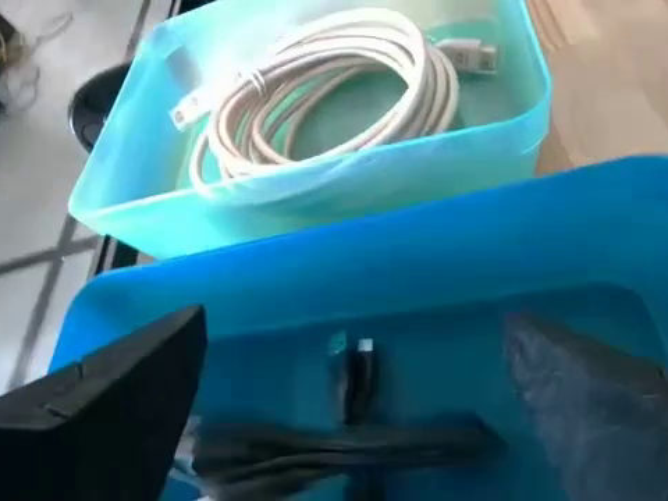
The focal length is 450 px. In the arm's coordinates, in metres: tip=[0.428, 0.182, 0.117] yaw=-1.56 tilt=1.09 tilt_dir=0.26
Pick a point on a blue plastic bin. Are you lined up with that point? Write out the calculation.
Blue plastic bin: pixel (613, 248)
Where the gripper would land, going straight down: (441, 427)
Offset right in the picture: about 0.077 m
Offset up in the picture: about 0.058 m
Picture right, in the arm's axes = (cos(yaw), sin(yaw)) = (cos(-1.56), sin(-1.56)) = (0.011, -1.000)
Picture up, in the arm's axes = (-sin(yaw), cos(yaw)) = (1.000, 0.011)
Move = offset right * picture right + offset up * picture up = 0.077 * (0.011, -1.000) + 0.058 * (1.000, 0.011) = (0.059, -0.076) m
New position = tip + move = (0.428, 0.182) + (0.059, -0.076) = (0.487, 0.106) m
Length of the move = sqrt(0.059^2 + (-0.076)^2) = 0.096 m
Lined up (within 0.02 m)? 0.096 >= 0.02, so no
